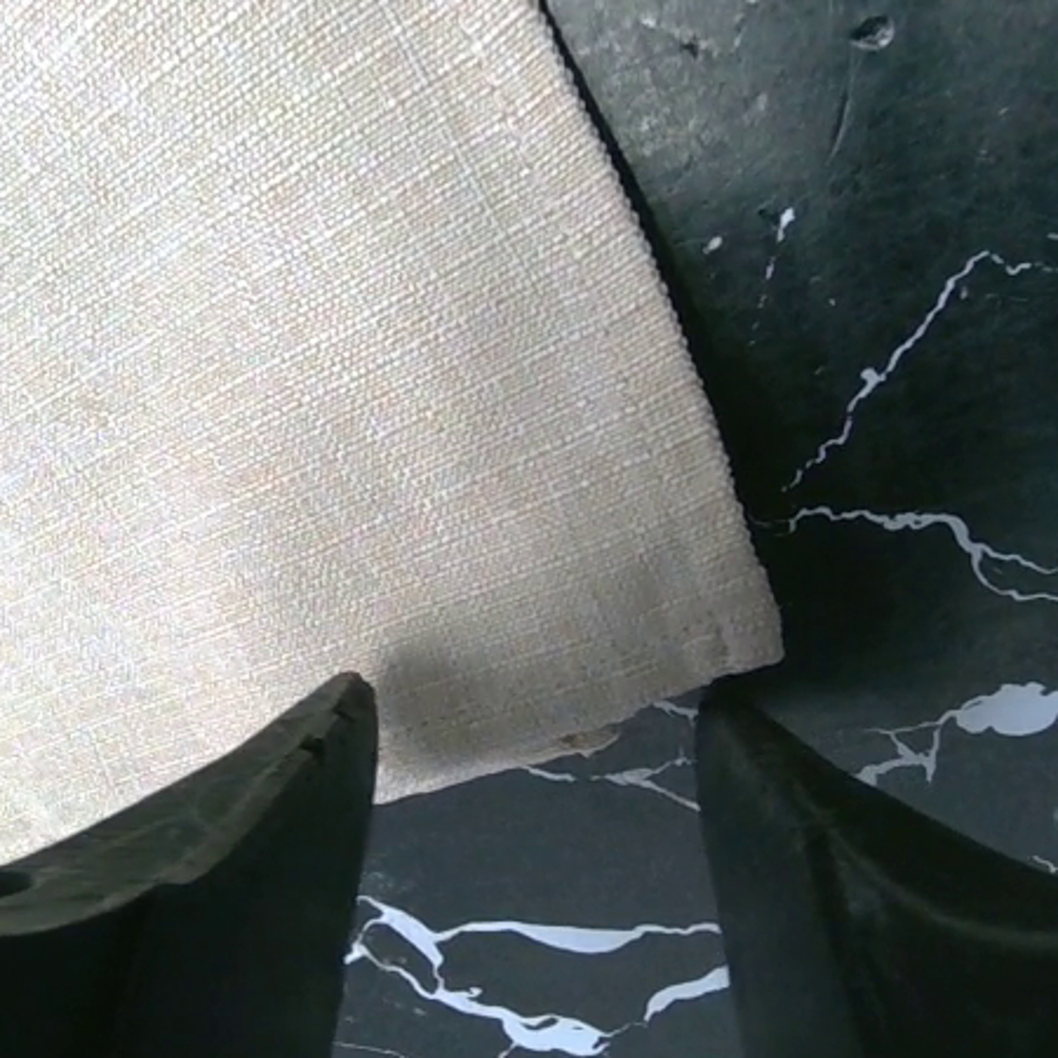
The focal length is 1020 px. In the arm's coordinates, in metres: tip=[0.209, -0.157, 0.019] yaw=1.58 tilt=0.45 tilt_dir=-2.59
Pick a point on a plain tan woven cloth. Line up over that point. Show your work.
Plain tan woven cloth: pixel (132, 386)
Going straight down, the gripper lands at: (537, 681)
Offset right in the picture ≈ -0.061 m
Offset up in the picture ≈ 0.041 m
Picture right, in the arm's axes = (cos(yaw), sin(yaw)) = (cos(1.58), sin(1.58)) = (-0.009, 1.000)
Picture up, in the arm's axes = (-sin(yaw), cos(yaw)) = (-1.000, -0.009)
Move = offset right · picture right + offset up · picture up = -0.061 · (-0.009, 1.000) + 0.041 · (-1.000, -0.009) = (-0.040, -0.061) m
Goal = tip + move = (0.209, -0.157) + (-0.040, -0.061) = (0.169, -0.218) m
Length of the move = √((-0.040)² + (-0.061)²) = 0.073 m
Lined up to begin with (within 0.02 m)? 0.073 ≥ 0.02, so no
